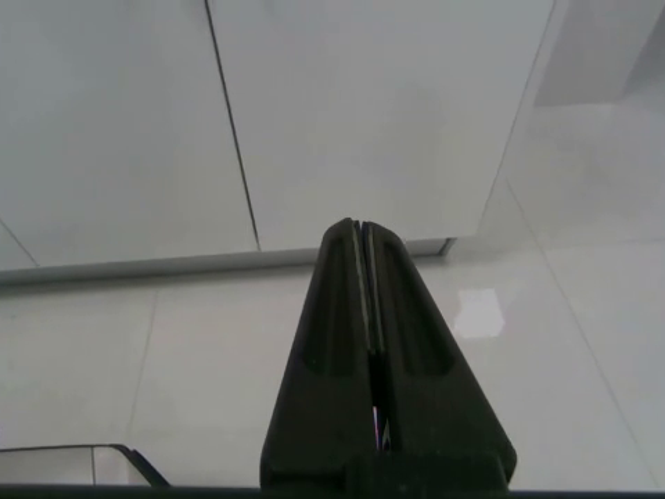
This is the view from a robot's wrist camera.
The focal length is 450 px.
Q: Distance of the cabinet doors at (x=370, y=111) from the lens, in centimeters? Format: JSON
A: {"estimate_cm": 63.7}
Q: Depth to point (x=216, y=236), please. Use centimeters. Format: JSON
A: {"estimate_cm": 79.8}
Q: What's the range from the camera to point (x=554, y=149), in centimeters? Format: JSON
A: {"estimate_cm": 115.1}
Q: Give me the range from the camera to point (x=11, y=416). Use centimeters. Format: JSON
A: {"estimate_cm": 72.9}
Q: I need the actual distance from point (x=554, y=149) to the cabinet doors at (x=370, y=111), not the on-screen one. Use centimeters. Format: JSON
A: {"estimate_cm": 72.5}
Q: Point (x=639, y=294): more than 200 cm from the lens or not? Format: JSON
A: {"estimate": false}
